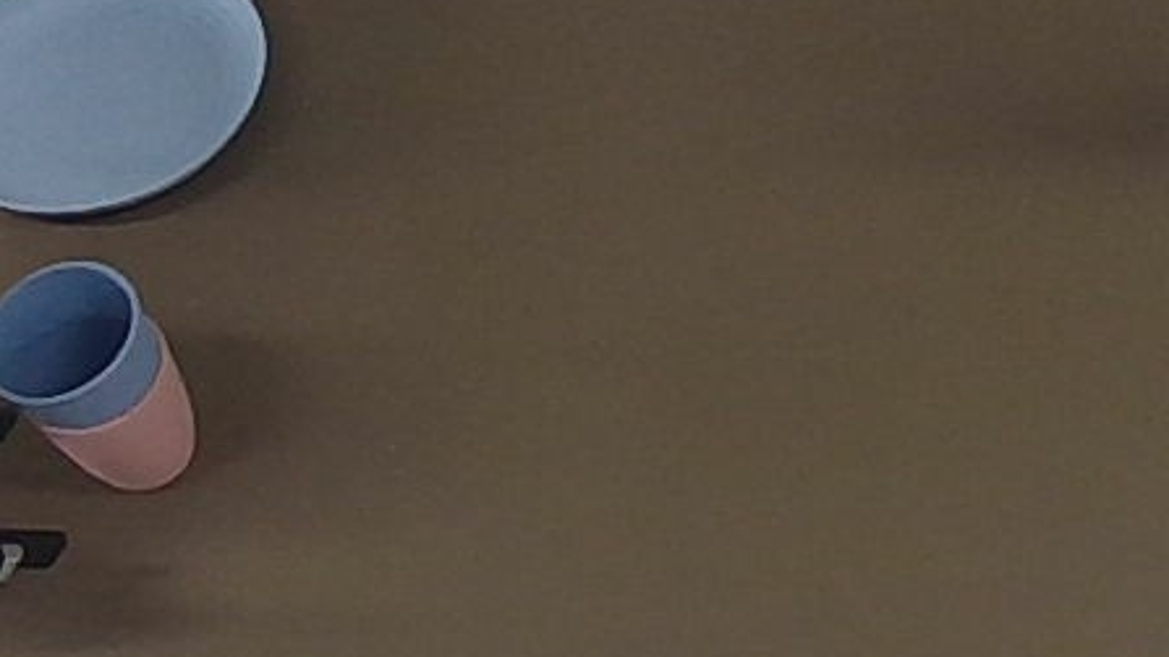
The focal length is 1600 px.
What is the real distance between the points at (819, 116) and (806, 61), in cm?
5.1
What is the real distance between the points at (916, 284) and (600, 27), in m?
0.304
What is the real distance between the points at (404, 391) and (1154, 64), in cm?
56.0
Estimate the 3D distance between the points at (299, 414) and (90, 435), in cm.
14.1
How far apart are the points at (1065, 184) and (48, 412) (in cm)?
63.1
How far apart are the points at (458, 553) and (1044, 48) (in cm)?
53.1
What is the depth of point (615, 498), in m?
0.941
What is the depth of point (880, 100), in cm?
111.7
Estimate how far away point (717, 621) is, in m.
0.899
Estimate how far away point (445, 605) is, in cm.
90.2
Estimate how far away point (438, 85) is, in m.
1.116
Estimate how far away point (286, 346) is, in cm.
99.5
